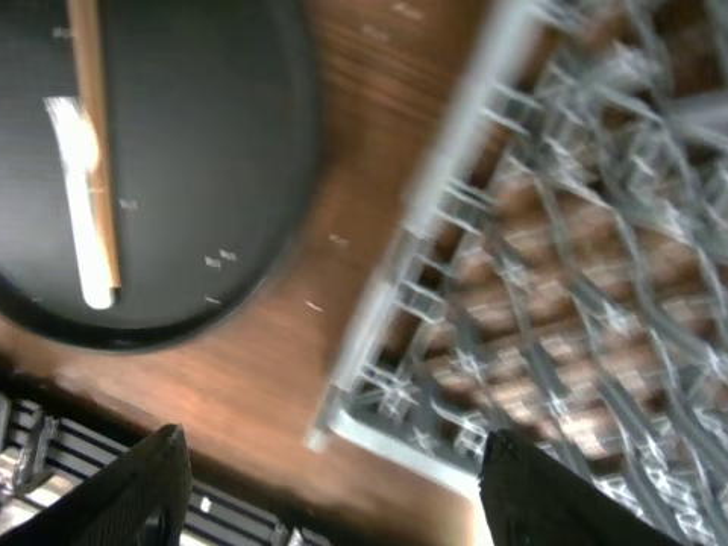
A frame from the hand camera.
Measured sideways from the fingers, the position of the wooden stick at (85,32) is 182 millimeters left.
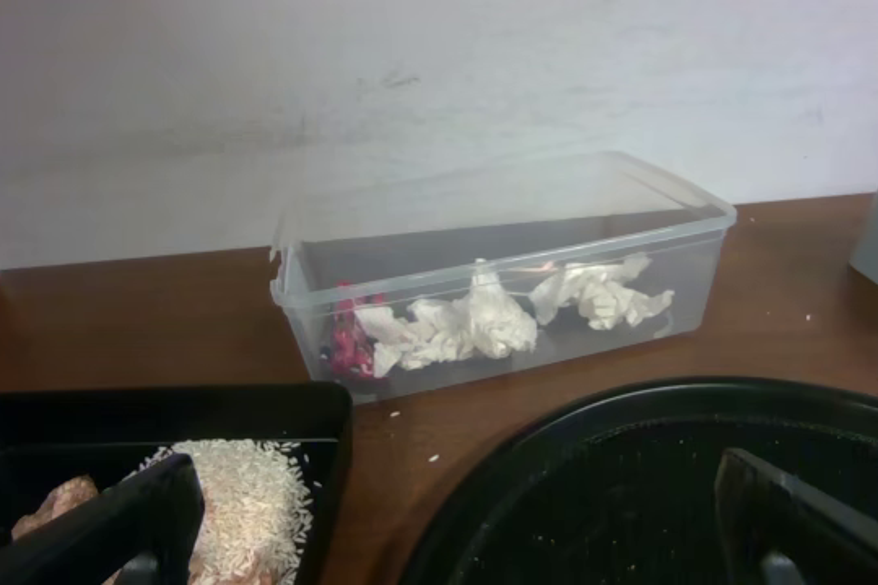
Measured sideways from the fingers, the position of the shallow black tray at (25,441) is 295 millimeters left.
